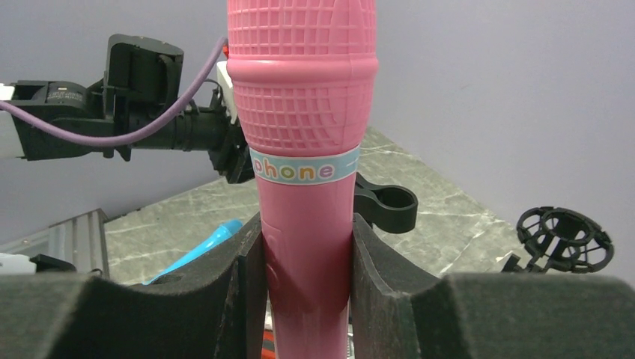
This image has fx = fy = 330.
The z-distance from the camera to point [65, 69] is 55 cm.
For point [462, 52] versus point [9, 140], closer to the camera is point [9, 140].
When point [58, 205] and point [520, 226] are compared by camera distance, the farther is point [58, 205].
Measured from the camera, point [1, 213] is 62 cm away.
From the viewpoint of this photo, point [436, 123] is 73 cm away.
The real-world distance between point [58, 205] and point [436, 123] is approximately 83 cm.
